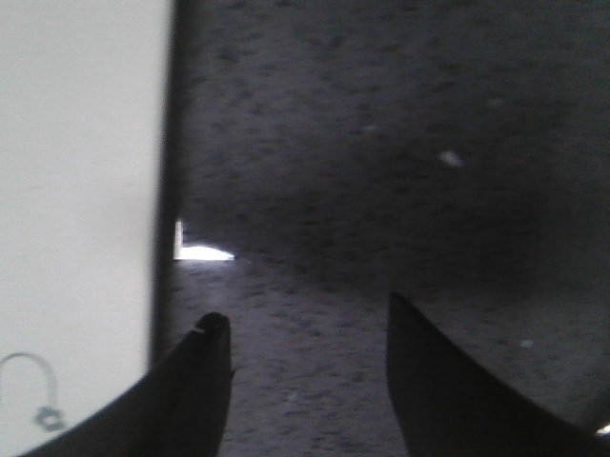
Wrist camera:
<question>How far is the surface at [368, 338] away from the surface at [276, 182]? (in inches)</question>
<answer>about 2.7 inches</answer>
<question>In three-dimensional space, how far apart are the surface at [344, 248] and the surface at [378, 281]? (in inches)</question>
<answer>about 0.7 inches</answer>
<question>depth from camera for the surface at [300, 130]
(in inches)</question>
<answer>about 6.4 inches</answer>
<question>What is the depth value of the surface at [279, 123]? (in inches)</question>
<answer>about 6.3 inches</answer>
